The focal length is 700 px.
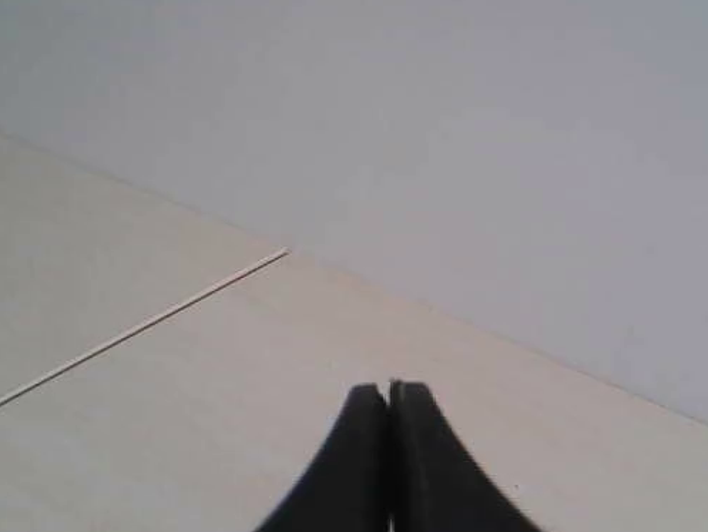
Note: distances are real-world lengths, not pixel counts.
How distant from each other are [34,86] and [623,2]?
556mm

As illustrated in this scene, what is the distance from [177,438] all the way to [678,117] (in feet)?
1.297

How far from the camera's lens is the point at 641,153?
1.627 feet

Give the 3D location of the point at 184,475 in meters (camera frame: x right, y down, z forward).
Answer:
(-0.100, 0.123, 0.424)

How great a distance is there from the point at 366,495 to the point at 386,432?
1.6cm

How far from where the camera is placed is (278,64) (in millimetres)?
587

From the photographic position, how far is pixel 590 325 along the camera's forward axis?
573 mm

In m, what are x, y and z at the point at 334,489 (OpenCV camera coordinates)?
(-0.002, 0.026, 0.084)

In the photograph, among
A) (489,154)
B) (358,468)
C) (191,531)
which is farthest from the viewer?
(489,154)

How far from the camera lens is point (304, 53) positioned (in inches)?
22.57

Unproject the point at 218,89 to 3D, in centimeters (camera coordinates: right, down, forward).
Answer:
(-11.9, -15.6, 62.3)

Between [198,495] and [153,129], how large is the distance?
1.255ft

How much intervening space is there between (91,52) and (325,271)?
30.1 centimetres

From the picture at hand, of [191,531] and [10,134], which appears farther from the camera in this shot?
[10,134]

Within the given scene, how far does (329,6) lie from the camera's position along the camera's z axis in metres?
0.546

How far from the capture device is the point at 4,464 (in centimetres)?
40.3

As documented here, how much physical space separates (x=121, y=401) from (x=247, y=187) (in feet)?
0.827

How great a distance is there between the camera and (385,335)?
2.038 ft

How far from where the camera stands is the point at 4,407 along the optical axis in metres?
0.443

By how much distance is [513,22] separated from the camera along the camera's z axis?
1.617ft

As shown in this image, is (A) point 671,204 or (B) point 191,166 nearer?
(A) point 671,204

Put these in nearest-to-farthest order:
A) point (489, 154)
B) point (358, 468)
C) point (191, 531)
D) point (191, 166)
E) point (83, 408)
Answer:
point (358, 468)
point (191, 531)
point (83, 408)
point (489, 154)
point (191, 166)

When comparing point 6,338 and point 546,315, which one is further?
point 546,315
